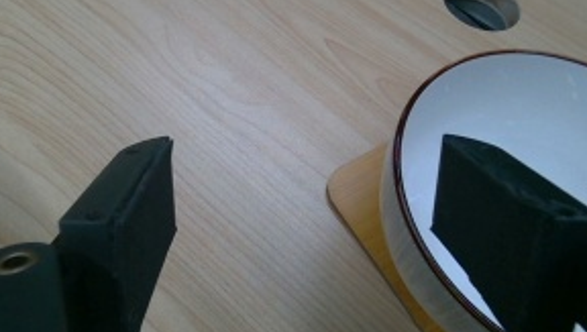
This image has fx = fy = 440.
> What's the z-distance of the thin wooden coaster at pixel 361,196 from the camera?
20.9 cm
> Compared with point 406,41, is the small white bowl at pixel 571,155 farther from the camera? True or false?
false
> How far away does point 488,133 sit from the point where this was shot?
18.9 cm
